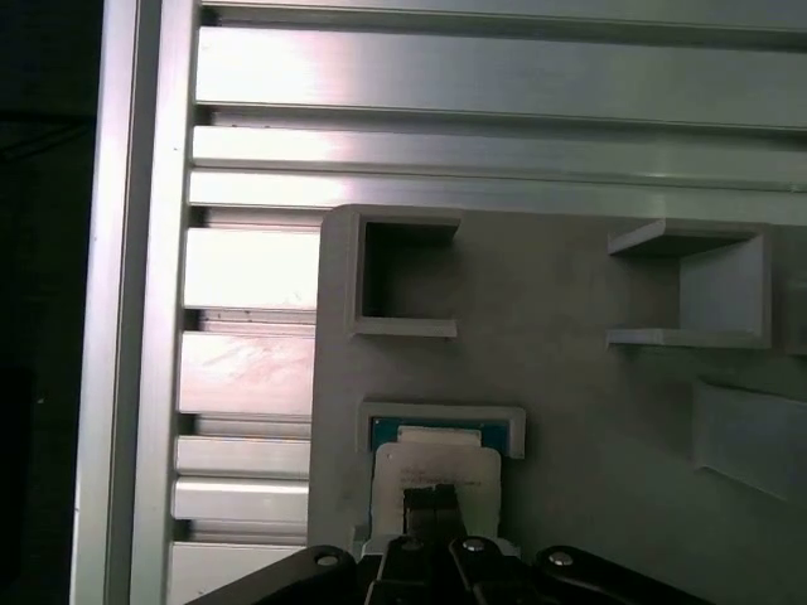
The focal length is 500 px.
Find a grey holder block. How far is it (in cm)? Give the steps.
Location: (721, 257)
Edges: (688, 345), (690, 221)
Apparent size = √((690 - 688)² + (345 - 221)²) = 124 px
True size ≈ 3.8 cm
Distance from the camera = focal length · true size / apparent size = 500 · 3.8 / 124 = 15.3 cm
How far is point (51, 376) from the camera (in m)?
1.018
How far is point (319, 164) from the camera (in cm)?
19.5
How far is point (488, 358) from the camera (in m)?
0.185
